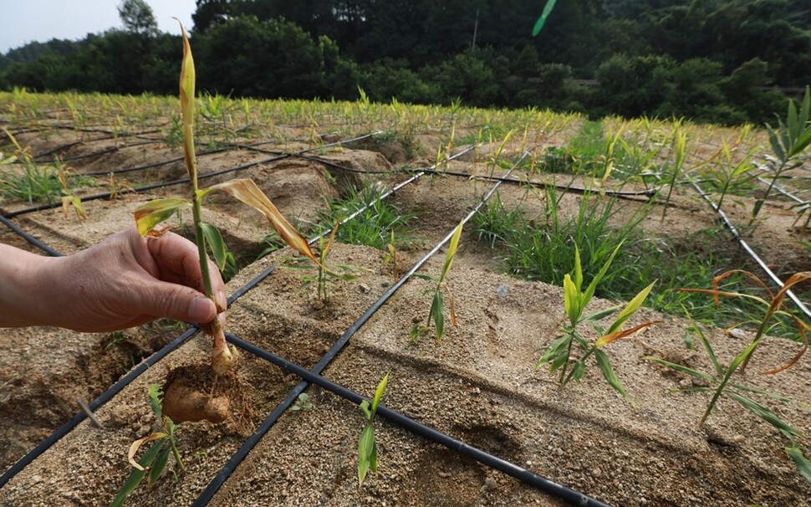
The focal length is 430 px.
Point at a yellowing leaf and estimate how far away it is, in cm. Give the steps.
Location: (188, 105)
Edges: (181, 23), (190, 177)
Apparent size = √((190 - 181)² + (177 - 23)²) = 154 px
True size ≈ 12.2 cm
Distance from the camera = focal length · true size / apparent size = 430 · 12.2 / 154 = 34.1 cm
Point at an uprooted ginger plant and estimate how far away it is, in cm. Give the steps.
Location: (207, 229)
Edges: (182, 28), (235, 365)
Apparent size = √((235 - 182)² + (365 - 28)²) = 341 px
True size ≈ 29.1 cm
Distance from the camera = focal length · true size / apparent size = 430 · 29.1 / 341 = 36.7 cm
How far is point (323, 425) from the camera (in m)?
0.518
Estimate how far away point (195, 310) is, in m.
0.416
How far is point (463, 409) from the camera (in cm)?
53.4
